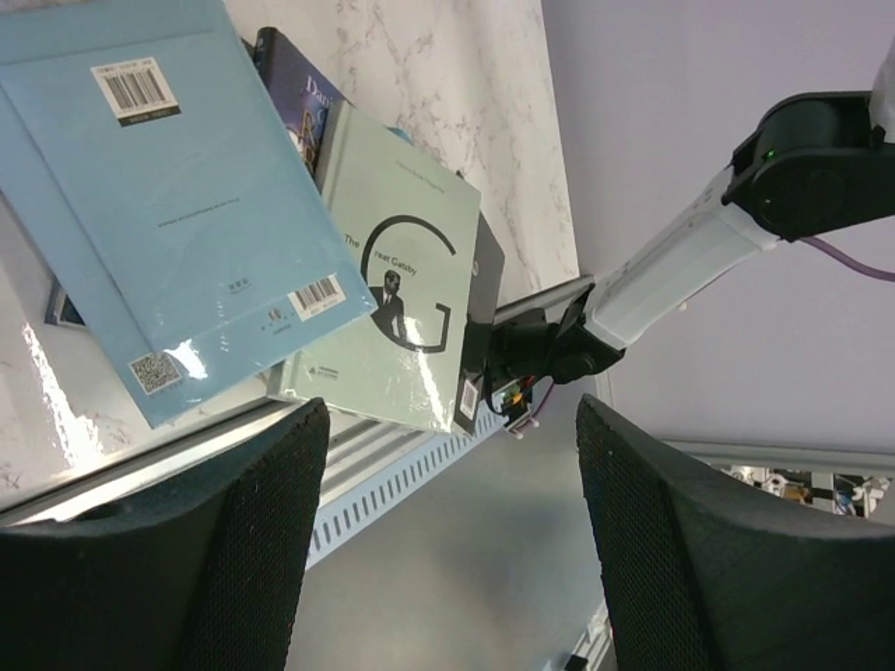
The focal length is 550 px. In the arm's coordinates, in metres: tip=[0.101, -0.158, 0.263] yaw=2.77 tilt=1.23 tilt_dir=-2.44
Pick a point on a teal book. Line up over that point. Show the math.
Teal book: at (406, 213)
Spot straight below the gripper: (75, 399)
Offset right in the picture ≈ 0.188 m
Offset up in the picture ≈ 0.140 m
Picture right, in the arm's axes = (cos(yaw), sin(yaw)) = (cos(2.77), sin(2.77)) = (-0.932, 0.363)
Picture up, in the arm's axes = (-sin(yaw), cos(yaw)) = (-0.363, -0.932)
Move = offset right · picture right + offset up · picture up = 0.188 · (-0.932, 0.363) + 0.140 · (-0.363, -0.932) = (-0.226, -0.062) m
Goal = tip + move = (0.101, -0.158) + (-0.226, -0.062) = (-0.125, -0.220) m
Length of the move = √((-0.226)² + (-0.062)²) = 0.234 m
Lined up already (within 0.02 m)? 0.234 ≥ 0.02, so no
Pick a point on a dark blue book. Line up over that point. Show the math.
Dark blue book: at (302, 94)
Spot straight below the gripper: (75, 399)
Offset right in the picture ≈ 0.105 m
Offset up in the picture ≈ 0.207 m
Picture right, in the arm's axes = (cos(yaw), sin(yaw)) = (cos(2.77), sin(2.77)) = (-0.932, 0.363)
Picture up, in the arm's axes = (-sin(yaw), cos(yaw)) = (-0.363, -0.932)
Move = offset right · picture right + offset up · picture up = 0.105 · (-0.932, 0.363) + 0.207 · (-0.363, -0.932) = (-0.173, -0.155) m
Goal = tip + move = (0.101, -0.158) + (-0.173, -0.155) = (-0.072, -0.313) m
Length of the move = √((-0.173)² + (-0.155)²) = 0.232 m
Lined up already (within 0.02 m)? 0.232 ≥ 0.02, so no
